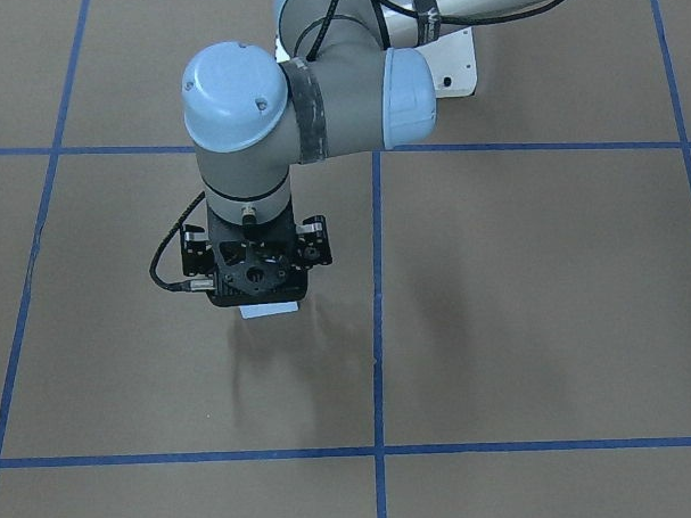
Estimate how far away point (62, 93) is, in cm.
100.9
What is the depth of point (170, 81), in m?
1.024
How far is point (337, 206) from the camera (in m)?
0.963
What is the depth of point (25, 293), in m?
0.890
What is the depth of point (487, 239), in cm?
95.4
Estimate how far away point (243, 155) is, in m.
0.599
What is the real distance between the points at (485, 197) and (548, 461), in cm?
34.2
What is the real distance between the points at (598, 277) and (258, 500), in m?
0.465
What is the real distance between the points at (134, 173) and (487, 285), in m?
0.454
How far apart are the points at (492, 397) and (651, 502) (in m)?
0.200
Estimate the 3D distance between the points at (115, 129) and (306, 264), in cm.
36.5
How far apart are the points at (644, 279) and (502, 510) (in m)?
0.332
